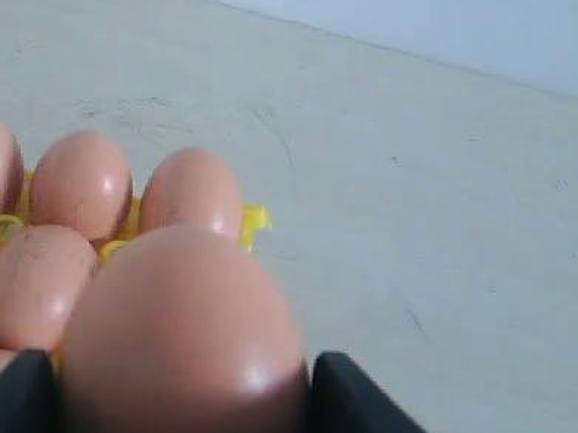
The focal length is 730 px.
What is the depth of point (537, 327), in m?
0.343
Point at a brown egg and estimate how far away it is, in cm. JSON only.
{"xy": [184, 371], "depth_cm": 10.1}
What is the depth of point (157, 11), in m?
0.490
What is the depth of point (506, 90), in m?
0.467
